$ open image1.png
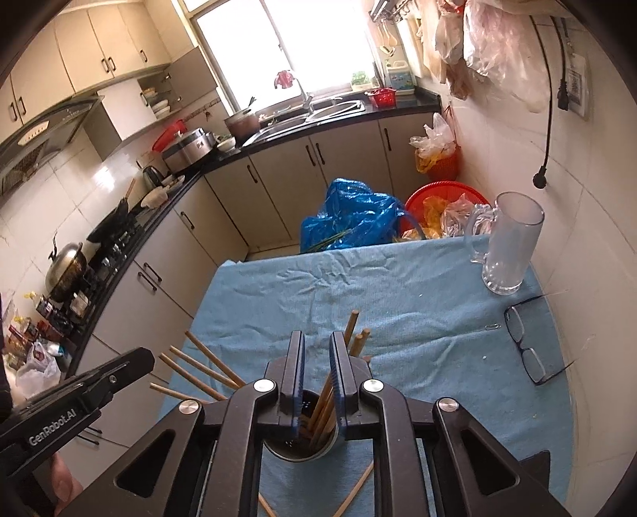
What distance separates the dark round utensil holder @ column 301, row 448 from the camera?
8.2 inches
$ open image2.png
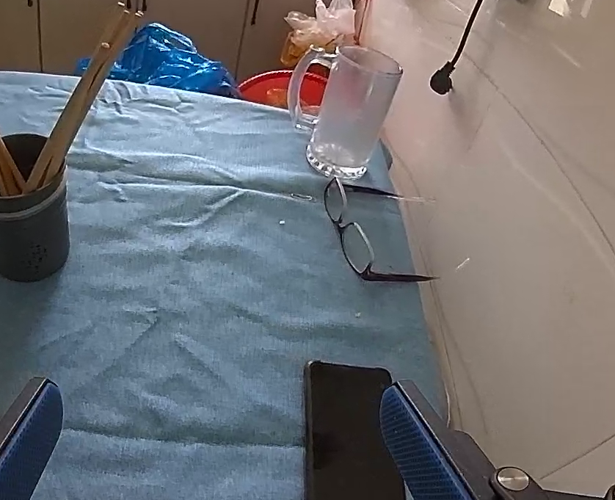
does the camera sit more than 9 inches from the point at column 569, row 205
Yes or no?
Yes
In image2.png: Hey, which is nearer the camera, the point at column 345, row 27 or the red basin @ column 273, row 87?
The red basin @ column 273, row 87
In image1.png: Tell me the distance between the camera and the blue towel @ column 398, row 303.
15.1 inches
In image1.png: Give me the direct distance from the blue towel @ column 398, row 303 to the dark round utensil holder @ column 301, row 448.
10.6 inches
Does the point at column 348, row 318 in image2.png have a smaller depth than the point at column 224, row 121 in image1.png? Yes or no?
Yes
